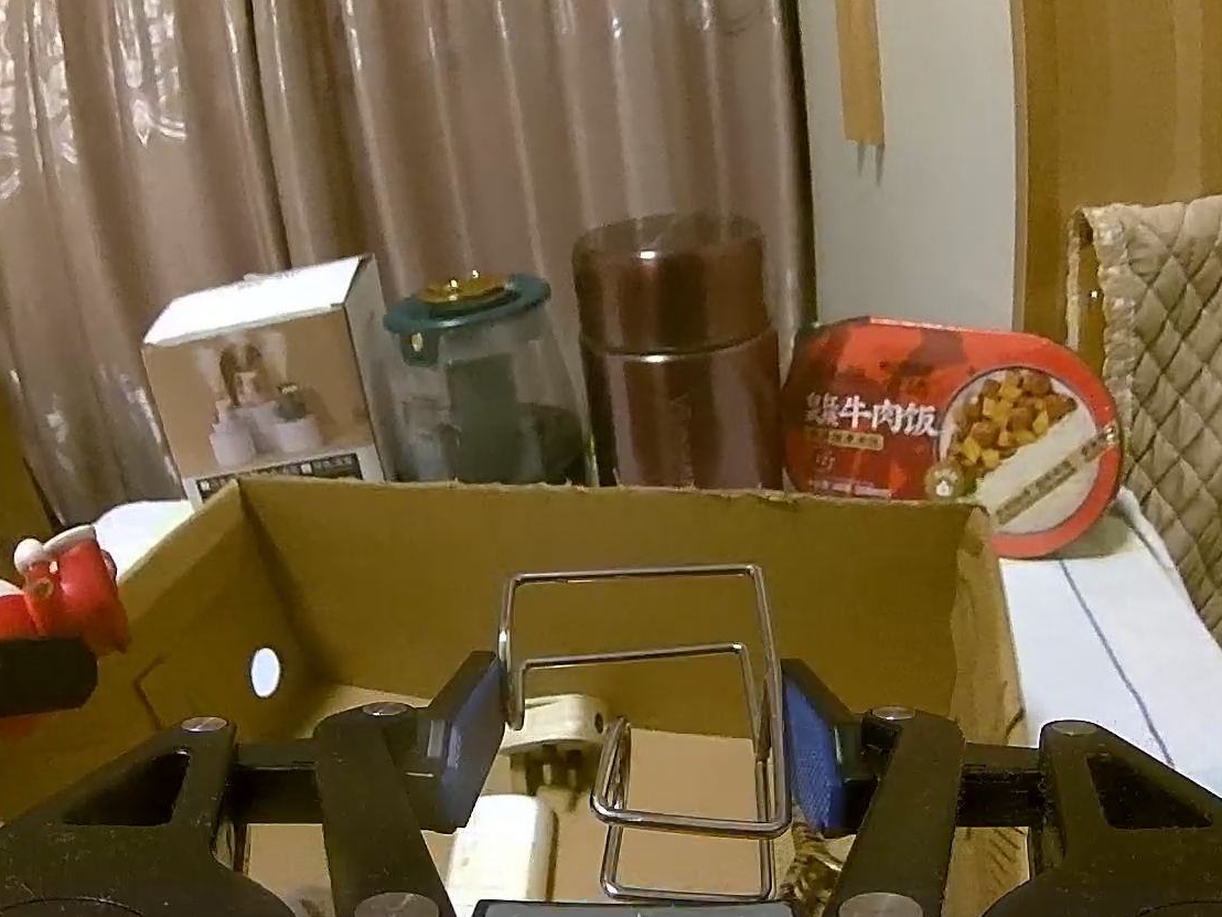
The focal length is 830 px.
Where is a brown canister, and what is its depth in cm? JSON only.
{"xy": [679, 344], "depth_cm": 43.7}
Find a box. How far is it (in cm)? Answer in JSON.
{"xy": [263, 374], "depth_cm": 44.3}
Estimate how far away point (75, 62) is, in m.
1.154
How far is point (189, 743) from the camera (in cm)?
8.0
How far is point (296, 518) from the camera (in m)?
0.371
